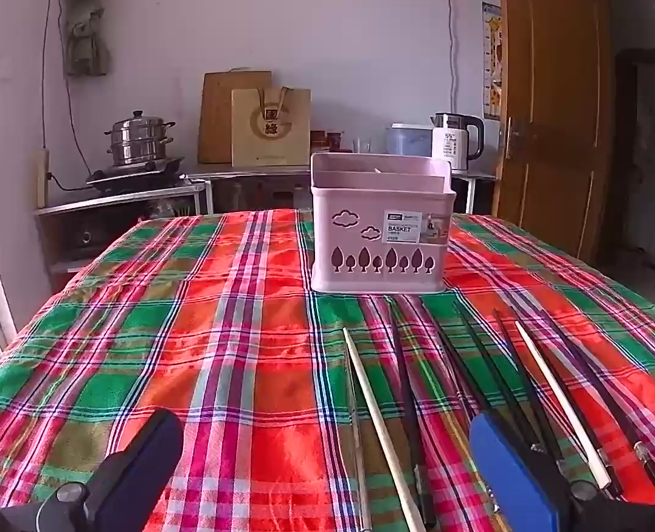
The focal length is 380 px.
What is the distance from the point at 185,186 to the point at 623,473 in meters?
1.338

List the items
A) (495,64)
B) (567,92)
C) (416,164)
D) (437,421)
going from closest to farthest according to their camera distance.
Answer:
(437,421)
(416,164)
(567,92)
(495,64)

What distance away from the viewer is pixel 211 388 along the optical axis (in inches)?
9.49

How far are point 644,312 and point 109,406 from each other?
22.60 inches

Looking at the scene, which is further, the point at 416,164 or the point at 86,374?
the point at 416,164

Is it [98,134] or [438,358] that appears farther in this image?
[98,134]

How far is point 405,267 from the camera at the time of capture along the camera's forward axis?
0.392 m

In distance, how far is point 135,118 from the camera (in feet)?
4.186

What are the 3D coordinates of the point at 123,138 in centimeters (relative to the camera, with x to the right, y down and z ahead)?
(-80.2, -52.8, 126.7)

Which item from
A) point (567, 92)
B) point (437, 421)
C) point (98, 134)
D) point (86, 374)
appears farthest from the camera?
point (98, 134)

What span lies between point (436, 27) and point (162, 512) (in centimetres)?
205.0

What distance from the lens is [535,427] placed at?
203mm

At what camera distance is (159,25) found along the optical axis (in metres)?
1.388

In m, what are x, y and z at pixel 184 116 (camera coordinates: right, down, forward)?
(-0.665, -0.719, 1.575)

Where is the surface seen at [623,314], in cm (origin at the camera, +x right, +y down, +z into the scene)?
(35.8, 4.7, 34.6)

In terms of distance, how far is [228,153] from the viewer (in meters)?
1.606

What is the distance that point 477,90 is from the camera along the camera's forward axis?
169.7 centimetres

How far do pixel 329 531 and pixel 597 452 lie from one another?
6.91 inches

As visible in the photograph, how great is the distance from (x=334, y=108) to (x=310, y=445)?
169.3 cm

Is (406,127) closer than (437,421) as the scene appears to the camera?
No

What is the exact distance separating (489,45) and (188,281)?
6.529ft

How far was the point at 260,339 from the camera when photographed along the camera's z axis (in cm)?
30.4

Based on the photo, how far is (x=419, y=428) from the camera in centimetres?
20.9
